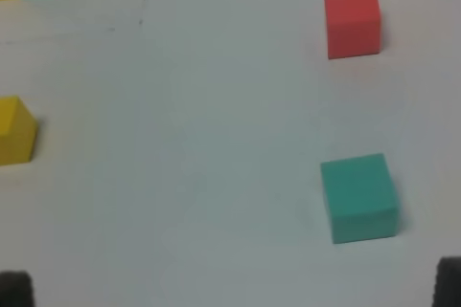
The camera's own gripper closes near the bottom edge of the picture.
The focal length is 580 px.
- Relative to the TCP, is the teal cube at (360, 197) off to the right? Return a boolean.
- true
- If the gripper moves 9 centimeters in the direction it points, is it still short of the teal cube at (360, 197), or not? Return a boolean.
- true
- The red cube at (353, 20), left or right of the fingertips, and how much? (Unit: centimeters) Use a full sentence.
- Measured left/right from the fingertips, the red cube at (353, 20) sits 11.1 centimeters to the right.
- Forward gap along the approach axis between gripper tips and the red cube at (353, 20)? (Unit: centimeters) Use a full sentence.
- The red cube at (353, 20) lies ahead of the gripper tips, along the gripper axis, by 35.1 centimeters.
